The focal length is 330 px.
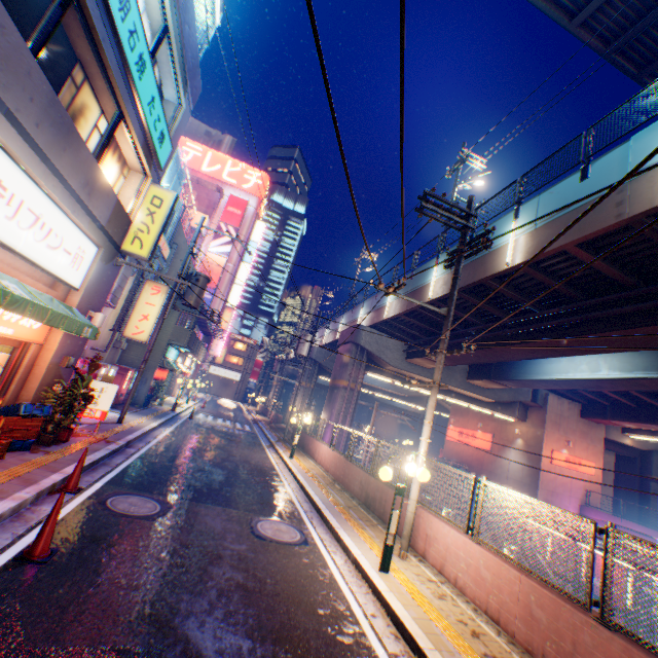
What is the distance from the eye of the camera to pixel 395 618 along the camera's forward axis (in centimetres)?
529

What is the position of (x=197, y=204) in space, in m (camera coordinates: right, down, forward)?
(-17.78, -16.94, 44.62)

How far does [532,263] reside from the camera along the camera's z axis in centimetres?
1170

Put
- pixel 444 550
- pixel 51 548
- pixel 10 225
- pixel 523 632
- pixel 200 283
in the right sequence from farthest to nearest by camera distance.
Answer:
pixel 200 283, pixel 444 550, pixel 10 225, pixel 523 632, pixel 51 548

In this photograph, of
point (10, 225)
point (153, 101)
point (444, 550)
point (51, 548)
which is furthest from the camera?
point (153, 101)

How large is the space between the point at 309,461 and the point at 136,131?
15.6 meters

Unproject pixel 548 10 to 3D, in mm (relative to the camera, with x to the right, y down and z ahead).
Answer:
(11050, -16019, 16562)

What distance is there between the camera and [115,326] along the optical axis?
643 inches

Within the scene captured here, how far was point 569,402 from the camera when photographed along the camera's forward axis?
2773cm

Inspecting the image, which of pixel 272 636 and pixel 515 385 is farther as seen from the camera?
pixel 515 385

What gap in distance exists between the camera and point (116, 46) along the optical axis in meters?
6.97

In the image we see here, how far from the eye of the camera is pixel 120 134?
907 cm

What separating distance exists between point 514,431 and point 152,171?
105 ft

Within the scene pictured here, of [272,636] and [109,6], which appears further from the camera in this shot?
[109,6]

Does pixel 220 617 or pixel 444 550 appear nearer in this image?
pixel 220 617

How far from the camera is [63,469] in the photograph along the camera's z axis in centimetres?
726

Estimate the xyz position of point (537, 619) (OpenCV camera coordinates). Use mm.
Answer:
(3263, 4552, 5156)

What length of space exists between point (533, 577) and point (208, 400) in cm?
4439

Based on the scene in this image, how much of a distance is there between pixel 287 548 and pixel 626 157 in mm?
12975

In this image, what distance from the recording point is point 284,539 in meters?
7.39

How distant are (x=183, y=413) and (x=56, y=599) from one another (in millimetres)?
21337

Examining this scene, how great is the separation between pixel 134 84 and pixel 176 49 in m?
2.76

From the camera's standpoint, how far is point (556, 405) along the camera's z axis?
27297 millimetres
